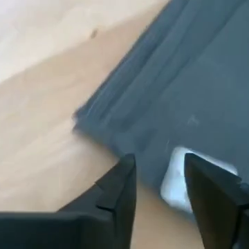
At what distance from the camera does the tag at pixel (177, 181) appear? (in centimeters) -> 15.5cm
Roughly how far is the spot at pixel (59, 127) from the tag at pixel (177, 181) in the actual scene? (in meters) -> 0.093m
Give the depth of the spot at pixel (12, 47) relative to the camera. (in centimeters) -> 17.1cm
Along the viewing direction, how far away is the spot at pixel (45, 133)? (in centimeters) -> 16.2cm
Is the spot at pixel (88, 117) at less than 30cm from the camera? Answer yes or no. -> yes
